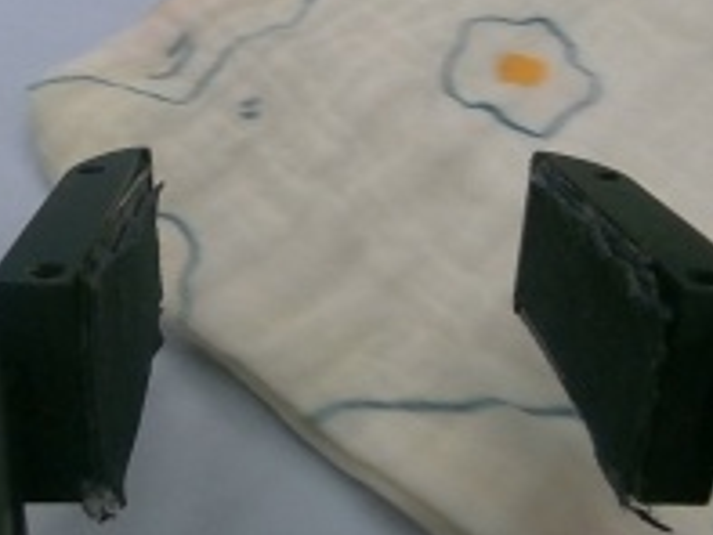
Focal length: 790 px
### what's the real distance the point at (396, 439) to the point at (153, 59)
8.5 centimeters

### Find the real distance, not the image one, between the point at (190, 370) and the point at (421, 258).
4.2 centimeters

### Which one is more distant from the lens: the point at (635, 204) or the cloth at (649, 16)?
The cloth at (649, 16)

